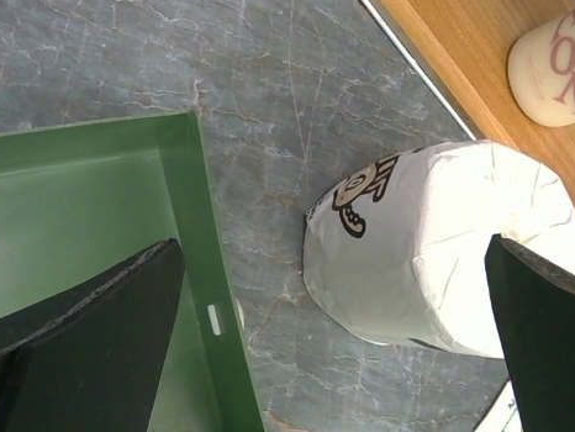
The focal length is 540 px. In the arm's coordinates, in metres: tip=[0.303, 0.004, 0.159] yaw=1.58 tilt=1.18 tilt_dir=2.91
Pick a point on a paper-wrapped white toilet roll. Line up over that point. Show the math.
Paper-wrapped white toilet roll: pixel (402, 225)
Spot straight below the gripper: (227, 274)
Error right in the image ≈ 0.062 m
Error up in the image ≈ 0.020 m
Image right, in the arm's axes = (cos(yaw), sin(yaw)) = (cos(1.58), sin(1.58)) = (-0.009, 1.000)
Image up, in the arm's axes = (-sin(yaw), cos(yaw)) = (-1.000, -0.009)
Move = error right × image right + error up × image up = 0.062 × (-0.009, 1.000) + 0.020 × (-1.000, -0.009) = (-0.021, 0.062) m
Target = tip + move = (0.303, 0.004) + (-0.021, 0.062) = (0.282, 0.066) m
Distance to move = √((-0.021)² + 0.062²) = 0.065 m
Lined up before moving (within 0.02 m)? 0.065 ≥ 0.02, so no
